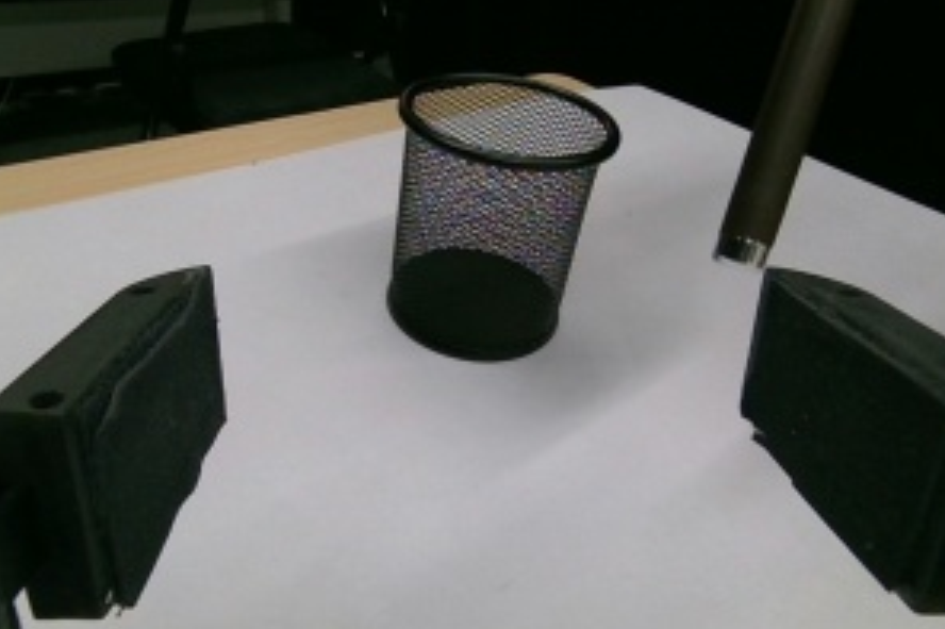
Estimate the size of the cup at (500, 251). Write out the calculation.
Physical span ≈ 12.3 cm
Opposite edges: (493, 357), (512, 77)
Span in the image = sqrt((512 - 493)^2 + (357 - 77)^2) = 281 px
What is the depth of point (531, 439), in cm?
27.0
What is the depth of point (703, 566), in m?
0.23
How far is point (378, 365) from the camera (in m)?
0.29
